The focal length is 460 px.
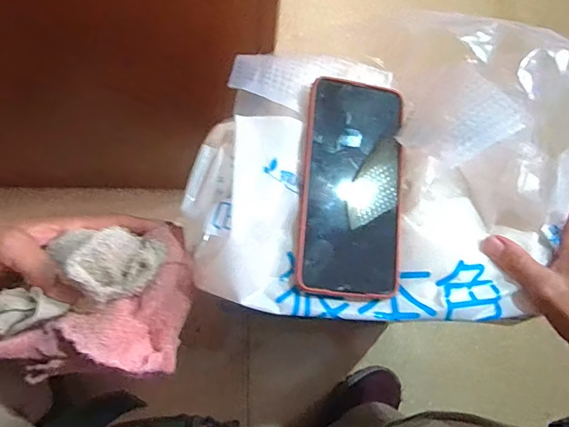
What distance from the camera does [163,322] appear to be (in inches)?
13.56

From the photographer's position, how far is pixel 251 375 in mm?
759

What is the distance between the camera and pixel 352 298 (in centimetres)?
33.7

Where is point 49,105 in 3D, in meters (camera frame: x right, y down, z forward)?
(-0.360, -0.166, 0.744)

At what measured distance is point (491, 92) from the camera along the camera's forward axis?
28.6 centimetres

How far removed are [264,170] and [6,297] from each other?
18.9 centimetres

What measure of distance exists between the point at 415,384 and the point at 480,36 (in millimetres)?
646

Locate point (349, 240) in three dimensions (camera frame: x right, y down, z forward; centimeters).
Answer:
(4.9, 2.0, 33.9)

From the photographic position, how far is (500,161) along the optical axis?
34.1 centimetres

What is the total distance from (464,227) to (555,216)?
0.235ft

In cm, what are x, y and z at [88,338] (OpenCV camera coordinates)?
(-12.8, 8.2, 31.3)

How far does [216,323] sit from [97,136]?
0.36 metres

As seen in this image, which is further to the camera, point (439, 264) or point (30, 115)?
point (30, 115)

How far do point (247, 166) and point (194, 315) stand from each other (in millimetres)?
509

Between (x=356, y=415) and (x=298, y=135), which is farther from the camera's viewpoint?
(x=356, y=415)

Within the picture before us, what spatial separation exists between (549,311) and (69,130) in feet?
2.40

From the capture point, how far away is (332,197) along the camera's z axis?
345 millimetres

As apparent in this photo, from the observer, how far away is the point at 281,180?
1.081ft

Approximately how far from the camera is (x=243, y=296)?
31.7cm

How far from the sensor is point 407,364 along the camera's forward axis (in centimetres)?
78.5

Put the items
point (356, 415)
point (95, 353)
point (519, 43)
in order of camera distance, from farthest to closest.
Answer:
point (356, 415), point (95, 353), point (519, 43)

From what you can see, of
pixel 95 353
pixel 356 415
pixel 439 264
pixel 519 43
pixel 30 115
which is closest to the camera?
pixel 519 43
